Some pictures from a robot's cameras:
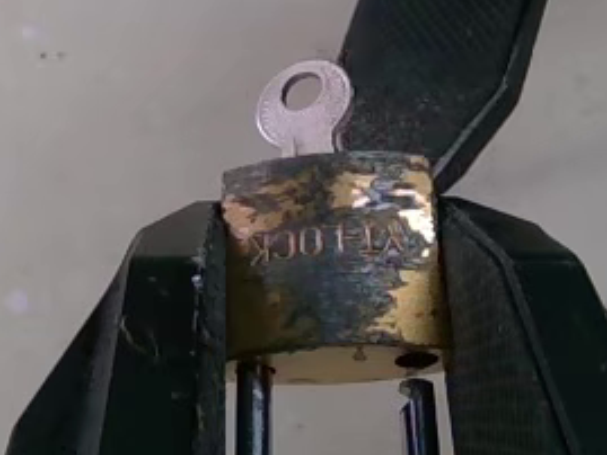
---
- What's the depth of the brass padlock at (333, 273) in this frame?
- 3.6 in
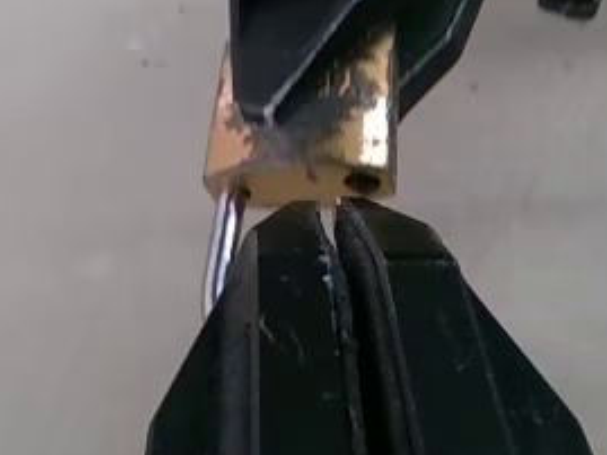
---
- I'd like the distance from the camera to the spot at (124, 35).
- 11.6 in
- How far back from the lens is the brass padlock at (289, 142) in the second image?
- 4.2 in
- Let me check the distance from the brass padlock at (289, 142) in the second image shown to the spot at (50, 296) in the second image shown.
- 5.7 in
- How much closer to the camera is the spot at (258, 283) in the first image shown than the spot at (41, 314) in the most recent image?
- 5.4 in
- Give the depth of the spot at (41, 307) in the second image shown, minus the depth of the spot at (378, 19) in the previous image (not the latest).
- 4.2 in
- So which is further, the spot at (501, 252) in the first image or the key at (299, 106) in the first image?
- the key at (299, 106) in the first image
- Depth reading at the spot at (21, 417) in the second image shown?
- 8.4 in
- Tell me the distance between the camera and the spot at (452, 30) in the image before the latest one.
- 4.7 in
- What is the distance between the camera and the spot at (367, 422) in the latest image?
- 2.7 in
